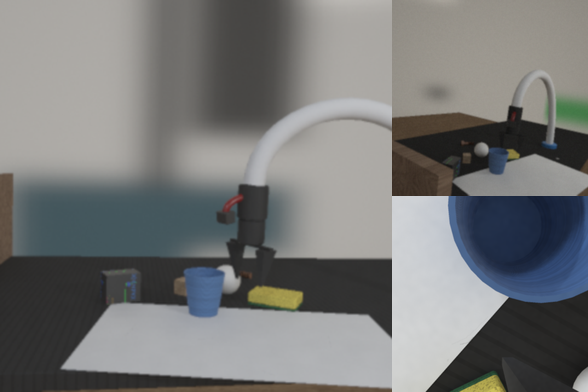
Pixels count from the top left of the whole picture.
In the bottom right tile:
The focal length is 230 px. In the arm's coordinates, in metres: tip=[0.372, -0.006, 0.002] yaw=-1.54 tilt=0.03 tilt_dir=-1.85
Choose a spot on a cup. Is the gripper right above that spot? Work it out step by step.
Cup: at (543, 241)
Where the gripper would land: (450, 327)
Offset right in the picture: about 0.069 m
Offset up in the picture: about 0.070 m
Picture right, in the arm's axes = (cos(yaw), sin(yaw)) = (cos(-1.54), sin(-1.54)) = (0.031, -1.000)
Picture up, in the arm's axes = (-sin(yaw), cos(yaw)) = (1.000, 0.031)
Move = offset right * picture right + offset up * picture up = 0.069 * (0.031, -1.000) + 0.070 * (1.000, 0.031) = (0.072, -0.067) m
Goal = tip + move = (0.372, -0.006) + (0.072, -0.067) = (0.444, -0.073) m
Distance to move = sqrt(0.072^2 + (-0.067)^2) = 0.098 m
Lined up (within 0.02 m)? 0.098 >= 0.02, so no
